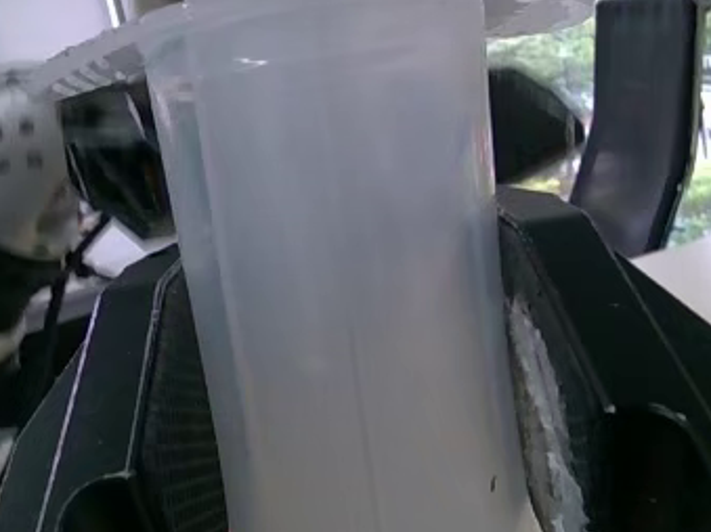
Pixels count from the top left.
How far is the spot at pixel (330, 317) to pixel (384, 426)? Give it in centimeters.
Answer: 1.2
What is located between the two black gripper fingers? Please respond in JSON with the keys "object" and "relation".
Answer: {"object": "translucent whitish plastic container", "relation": "between the two black gripper fingers"}
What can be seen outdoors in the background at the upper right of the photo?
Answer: Green foliage is visible in the bright background at the upper right.
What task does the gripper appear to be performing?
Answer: Grasping or holding a container
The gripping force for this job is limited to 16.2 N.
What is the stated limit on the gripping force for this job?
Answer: The gripping force is limited to 16.2 N.
